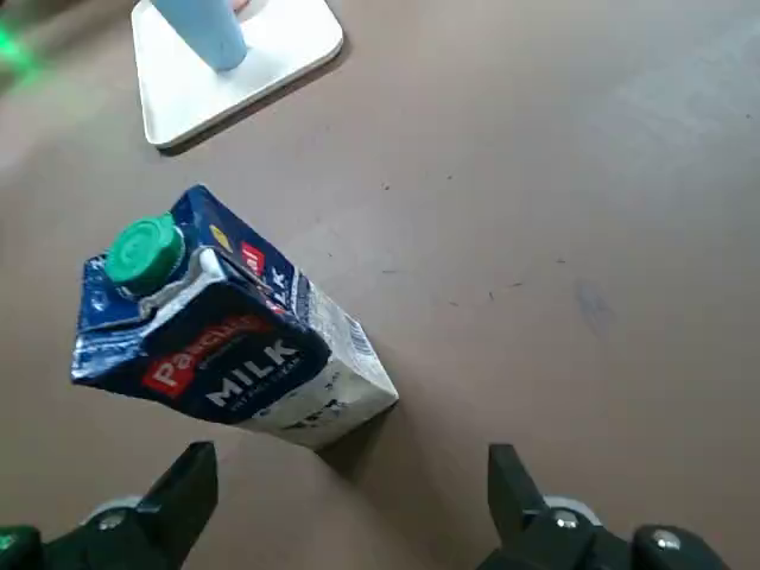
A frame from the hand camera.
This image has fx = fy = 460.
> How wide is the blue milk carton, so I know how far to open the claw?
~9.2 cm
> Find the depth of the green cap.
~18.2 cm
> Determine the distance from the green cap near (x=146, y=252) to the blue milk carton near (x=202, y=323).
~4.1 cm
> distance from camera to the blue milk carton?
~16.8 cm
